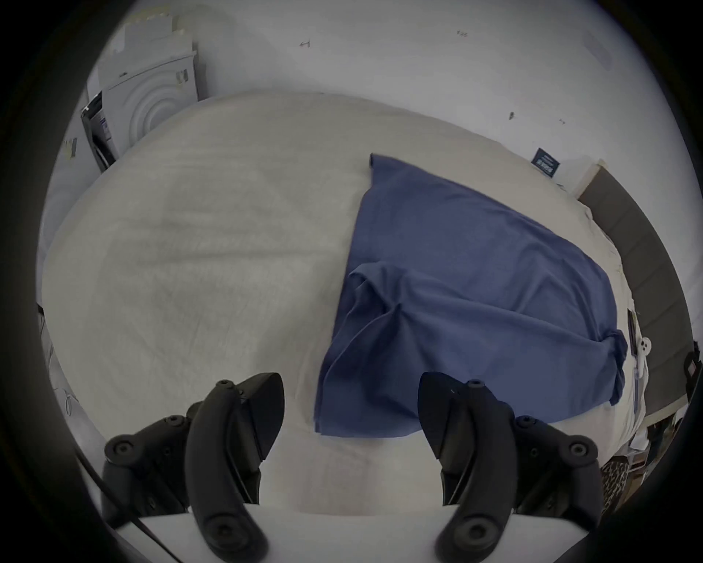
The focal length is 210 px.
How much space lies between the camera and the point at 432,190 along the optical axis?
26.4 cm

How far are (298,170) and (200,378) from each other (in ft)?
0.869

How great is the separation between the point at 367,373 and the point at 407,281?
3.49 inches

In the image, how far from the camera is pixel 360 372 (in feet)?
0.452

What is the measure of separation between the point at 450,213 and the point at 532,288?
6.12 inches

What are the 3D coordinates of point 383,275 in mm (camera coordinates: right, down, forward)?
(27, -6, 177)

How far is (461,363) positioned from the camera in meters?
0.150

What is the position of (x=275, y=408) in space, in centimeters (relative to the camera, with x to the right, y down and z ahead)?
(-4.2, 6.9, 9.5)

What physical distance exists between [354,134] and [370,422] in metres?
0.444

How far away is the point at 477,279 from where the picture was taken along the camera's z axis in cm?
20.0

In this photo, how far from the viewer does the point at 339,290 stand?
0.566 ft

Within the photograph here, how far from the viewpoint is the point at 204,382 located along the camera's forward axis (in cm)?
11.8

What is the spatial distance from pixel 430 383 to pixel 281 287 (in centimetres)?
13.2

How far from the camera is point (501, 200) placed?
1.015ft

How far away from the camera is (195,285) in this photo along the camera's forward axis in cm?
15.4

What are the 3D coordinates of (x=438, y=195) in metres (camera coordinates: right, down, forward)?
(0.124, -0.124, 0.264)

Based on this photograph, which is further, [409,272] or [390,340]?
[409,272]

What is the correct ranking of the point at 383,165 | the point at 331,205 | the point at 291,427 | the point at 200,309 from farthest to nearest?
the point at 383,165
the point at 331,205
the point at 200,309
the point at 291,427

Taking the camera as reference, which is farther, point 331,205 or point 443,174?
point 443,174

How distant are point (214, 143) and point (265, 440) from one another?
1.542 feet

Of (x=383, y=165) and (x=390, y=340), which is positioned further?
(x=383, y=165)

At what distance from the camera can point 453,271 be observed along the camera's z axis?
0.200 m

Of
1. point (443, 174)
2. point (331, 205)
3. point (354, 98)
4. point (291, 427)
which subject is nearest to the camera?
point (291, 427)
